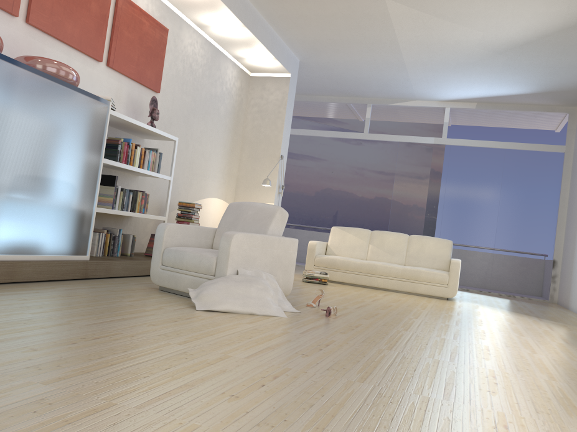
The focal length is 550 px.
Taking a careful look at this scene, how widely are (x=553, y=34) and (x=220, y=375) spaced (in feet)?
22.2

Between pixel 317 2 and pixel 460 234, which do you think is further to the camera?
pixel 460 234

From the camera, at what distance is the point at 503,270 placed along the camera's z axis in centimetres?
1025

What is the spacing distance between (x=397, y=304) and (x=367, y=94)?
5.98m

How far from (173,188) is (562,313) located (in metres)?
5.66

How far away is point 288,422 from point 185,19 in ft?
20.9

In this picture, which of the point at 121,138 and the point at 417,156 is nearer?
the point at 121,138

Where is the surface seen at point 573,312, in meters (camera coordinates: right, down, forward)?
(4.28, 1.45, 8.31)

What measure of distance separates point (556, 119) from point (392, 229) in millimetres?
3788

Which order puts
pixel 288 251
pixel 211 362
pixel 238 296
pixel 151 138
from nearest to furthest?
pixel 211 362
pixel 238 296
pixel 288 251
pixel 151 138

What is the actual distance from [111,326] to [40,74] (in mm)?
2136

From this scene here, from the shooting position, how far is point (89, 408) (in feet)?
5.47

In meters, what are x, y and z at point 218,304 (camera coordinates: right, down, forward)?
(-0.49, 0.62, 3.87)

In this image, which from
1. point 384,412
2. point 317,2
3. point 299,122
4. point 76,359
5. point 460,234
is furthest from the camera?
point 299,122

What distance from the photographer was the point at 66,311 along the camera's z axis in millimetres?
3178

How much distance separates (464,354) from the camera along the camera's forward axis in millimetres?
3433

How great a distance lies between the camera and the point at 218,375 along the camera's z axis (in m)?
2.22

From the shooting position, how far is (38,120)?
4048 millimetres

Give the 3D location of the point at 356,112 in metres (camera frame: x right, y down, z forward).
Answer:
(1.51, -2.29, 12.15)

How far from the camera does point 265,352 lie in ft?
9.08

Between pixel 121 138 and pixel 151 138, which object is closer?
pixel 121 138

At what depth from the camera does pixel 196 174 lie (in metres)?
7.85

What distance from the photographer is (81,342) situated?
2480 millimetres
